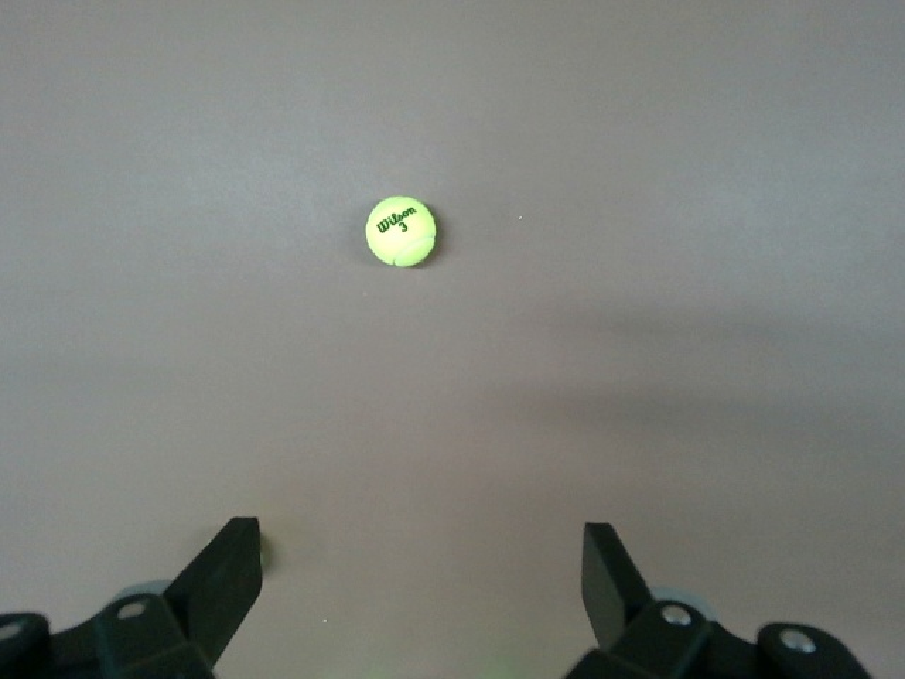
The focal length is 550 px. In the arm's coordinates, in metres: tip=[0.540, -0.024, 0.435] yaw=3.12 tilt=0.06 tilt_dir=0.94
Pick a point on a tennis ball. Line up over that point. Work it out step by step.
Tennis ball: at (400, 229)
Where the gripper would land: (462, 346)
Offset right in the picture: about -0.055 m
Offset up in the picture: about 0.121 m
Picture right, in the arm's axes = (cos(yaw), sin(yaw)) = (cos(3.12), sin(3.12)) = (-1.000, 0.022)
Picture up, in the arm's axes = (-sin(yaw), cos(yaw)) = (-0.022, -1.000)
Move = offset right * picture right + offset up * picture up = -0.055 * (-1.000, 0.022) + 0.121 * (-0.022, -1.000) = (0.052, -0.122) m
Target = tip + move = (0.540, -0.024) + (0.052, -0.122) = (0.592, -0.146) m
Length of the move = sqrt(0.052^2 + (-0.122)^2) = 0.133 m
Lined up to begin with (within 0.02 m)? 0.133 >= 0.02, so no
